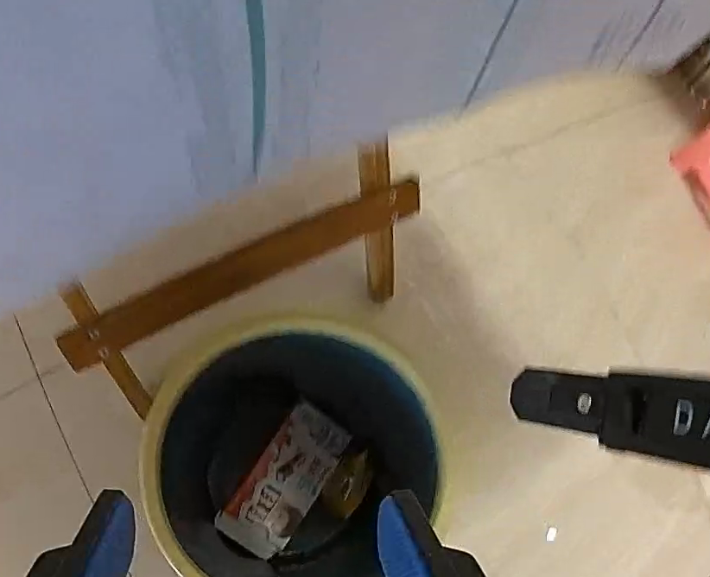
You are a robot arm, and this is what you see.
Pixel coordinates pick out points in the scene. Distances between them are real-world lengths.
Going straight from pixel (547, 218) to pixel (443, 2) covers 74 centimeters.
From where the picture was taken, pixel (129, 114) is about 10 centimeters away.
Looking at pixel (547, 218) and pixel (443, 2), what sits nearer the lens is pixel (443, 2).
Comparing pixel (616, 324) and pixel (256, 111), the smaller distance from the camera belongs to pixel (256, 111).
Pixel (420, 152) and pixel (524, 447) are 45 centimeters apart.
